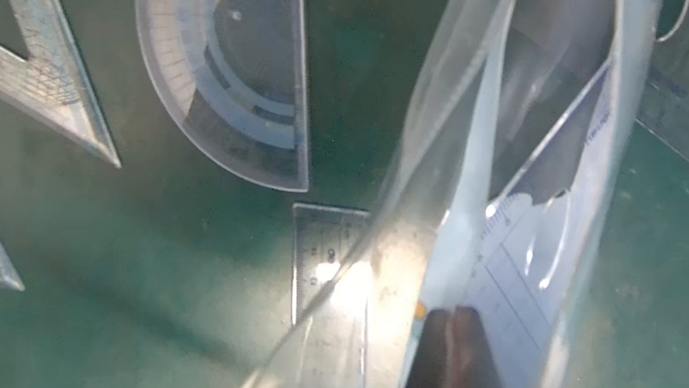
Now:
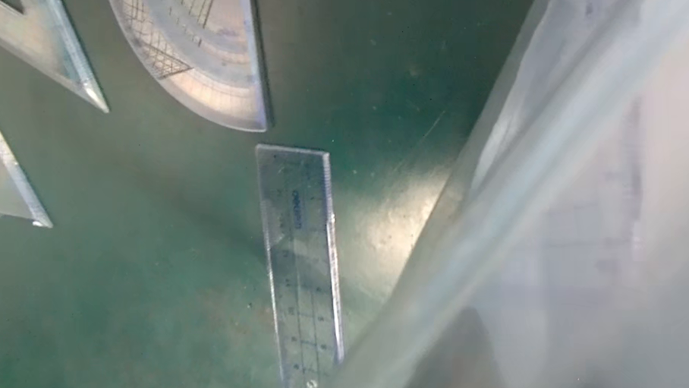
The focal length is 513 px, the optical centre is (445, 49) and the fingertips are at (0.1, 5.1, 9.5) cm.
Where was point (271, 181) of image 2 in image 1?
[307, 239]
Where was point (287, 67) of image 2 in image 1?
[338, 132]
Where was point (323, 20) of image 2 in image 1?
[379, 91]
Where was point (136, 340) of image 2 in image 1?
out of view
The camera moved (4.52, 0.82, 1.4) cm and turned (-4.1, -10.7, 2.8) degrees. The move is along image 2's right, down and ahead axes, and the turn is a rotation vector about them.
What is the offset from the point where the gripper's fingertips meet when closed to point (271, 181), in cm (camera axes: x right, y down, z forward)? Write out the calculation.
Match in image 1: (307, 239)
Lens distortion: small
Corrected for the turn = (307, 239) rotated by (4.1, 10.7, -2.8) degrees = (416, 197)
Parallax in x = 416 − 271 = 145 px
Pixels from centre = 416 − 445 = -29 px
Depth = (focal length × move right − pixels from centre × move ahead) / parallax = (513 × 4.52 − (-29) × 1.4) / 145 = (2318.76 − (-40.6)) / 145 = 2359.36 / 145 = 16.3 cm
Right of the camera ≈ -5.6 cm
Down from the camera ≈ 3.9 cm
Offset = (right, down, depth) − fingertips = (-5.6, 3.9, 16.3) − (0.1, 5.1, 9.5) = (-5.7, -1.2, 6.8) cm
Would the fingertips close on that exact spot? no
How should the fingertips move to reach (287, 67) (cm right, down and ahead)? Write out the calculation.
Match in image 1: (338, 132)
Lens distortion: small
Corrected for the turn = (338, 132) rotated by (4.1, 10.7, -2.8) degrees = (439, 96)
Parallax in x = 439 − 287 = 152 px
Pixels from centre = 439 − 445 = -6 px
Depth = (focal length × move right − pixels from centre × move ahead) / parallax = (513 × 4.52 − (-6) × 1.4) / 152 = (2318.76 − (-8.4)) / 152 = 2327.16 / 152 = 15.3 cm
Right of the camera = (x − centre x) × depth / focal length = (287 − 445) × 15.3 / 513 = -4.7 cm
Down from the camera = (y − centre y) × depth / focal length = (67 − 49) × 15.3 / 513 = 0.5 cm
Offset = (right, down, depth) − fingertips = (-4.7, 0.5, 15.3) − (0.1, 5.1, 9.5) = (-4.8, -4.6, 5.8) cm
Would the fingertips close on that exact spot? no
